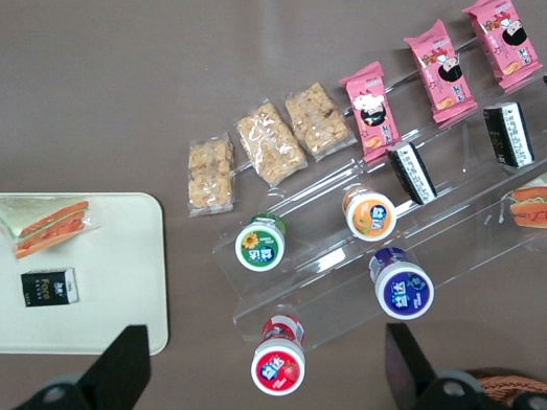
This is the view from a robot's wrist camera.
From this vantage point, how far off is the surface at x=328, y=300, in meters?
0.631 m.
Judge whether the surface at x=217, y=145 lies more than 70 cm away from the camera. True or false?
False.
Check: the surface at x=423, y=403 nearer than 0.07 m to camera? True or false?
False.
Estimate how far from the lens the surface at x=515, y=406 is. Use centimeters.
9.3 cm.
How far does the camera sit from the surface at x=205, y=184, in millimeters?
577 mm.
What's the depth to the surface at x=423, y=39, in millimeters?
508 mm.
